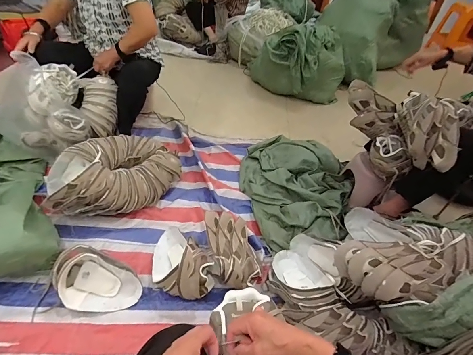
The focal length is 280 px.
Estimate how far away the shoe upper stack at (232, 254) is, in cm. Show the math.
Edge pixels: (230, 213), (235, 289)
Real size ≈ 26.2 cm
Apparent size = sqrt((235 - 230)^2 + (289 - 213)^2) = 76 px
Depth = focal length * real size / apparent size = 280 * 26.2 / 76 = 96.5 cm
